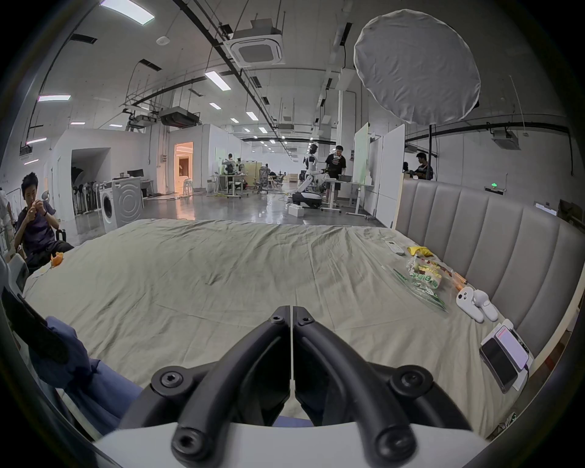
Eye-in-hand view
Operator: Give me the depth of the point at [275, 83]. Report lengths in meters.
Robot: 5.05 m.
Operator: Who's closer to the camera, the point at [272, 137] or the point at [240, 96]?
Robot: The point at [240, 96].
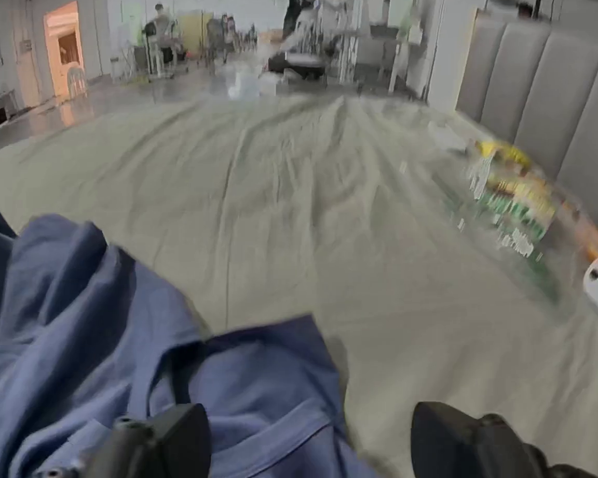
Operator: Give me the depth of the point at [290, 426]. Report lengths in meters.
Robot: 0.15 m.
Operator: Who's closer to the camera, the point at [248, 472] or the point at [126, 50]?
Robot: The point at [248, 472].
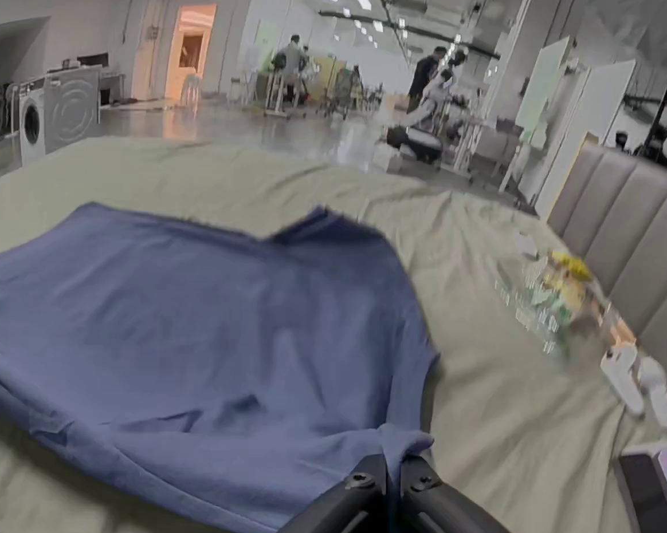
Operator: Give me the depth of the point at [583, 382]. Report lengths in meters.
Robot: 0.34 m.
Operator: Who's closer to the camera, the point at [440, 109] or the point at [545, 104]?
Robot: The point at [545, 104].
